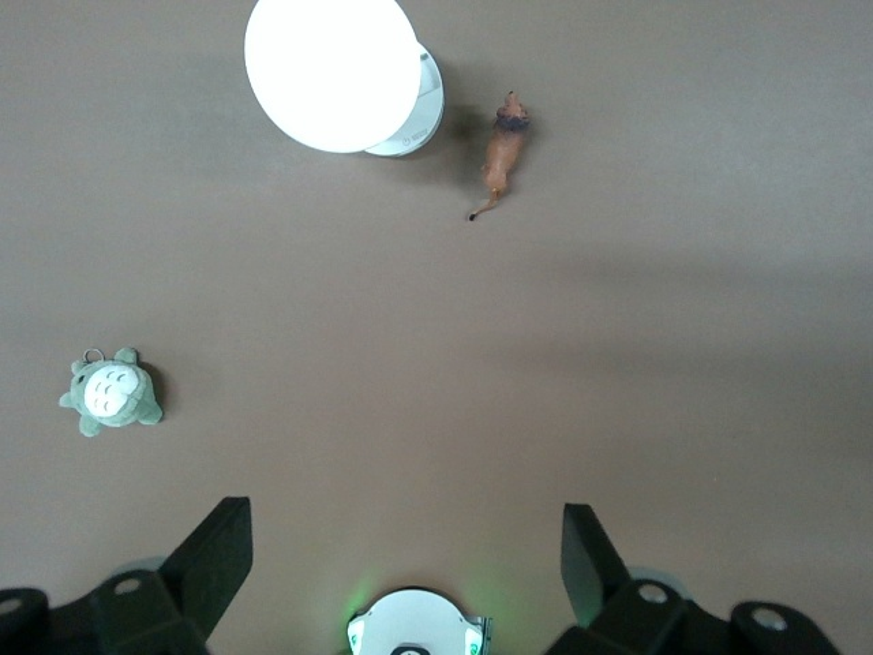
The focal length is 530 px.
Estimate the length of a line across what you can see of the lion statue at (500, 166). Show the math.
Physical span ≈ 12.3 cm
Endpoints: (488, 211), (518, 101)
Span in pixels = sqrt((518 - 488)^2 + (211 - 101)^2) = 114 px
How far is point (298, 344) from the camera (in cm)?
63.6
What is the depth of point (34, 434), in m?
0.679
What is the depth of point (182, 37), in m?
0.549
